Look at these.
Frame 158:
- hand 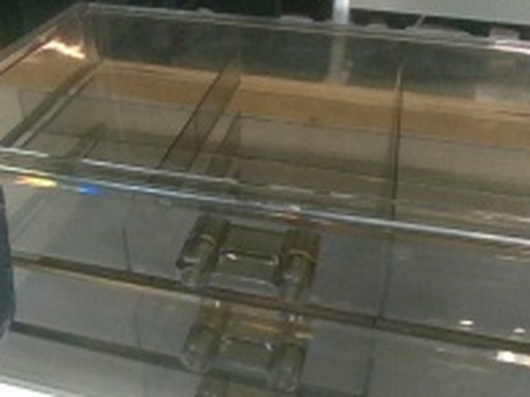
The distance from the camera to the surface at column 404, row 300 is 15.4 cm.
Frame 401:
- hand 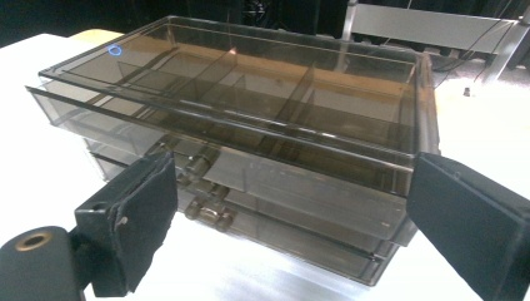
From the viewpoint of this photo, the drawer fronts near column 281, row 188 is 13.8 cm away.
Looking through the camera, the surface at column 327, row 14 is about 160.2 cm away.
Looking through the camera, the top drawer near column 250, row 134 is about 13.3 cm away.
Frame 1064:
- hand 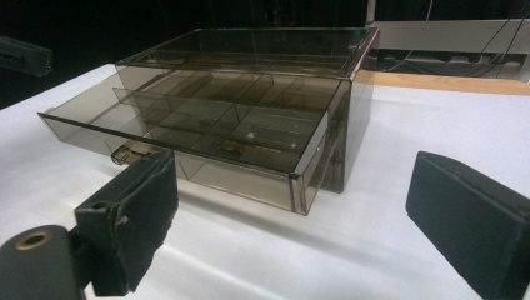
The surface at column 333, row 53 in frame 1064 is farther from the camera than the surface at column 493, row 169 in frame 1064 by 5.2 cm.
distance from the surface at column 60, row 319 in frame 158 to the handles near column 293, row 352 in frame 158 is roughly 7.7 cm
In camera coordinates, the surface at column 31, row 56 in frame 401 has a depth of 42.9 cm.
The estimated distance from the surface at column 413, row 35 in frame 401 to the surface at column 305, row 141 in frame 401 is 162.9 cm.
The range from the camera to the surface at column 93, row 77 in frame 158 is 26.6 cm.
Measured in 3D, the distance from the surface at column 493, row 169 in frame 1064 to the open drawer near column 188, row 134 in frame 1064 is 28.4 cm.
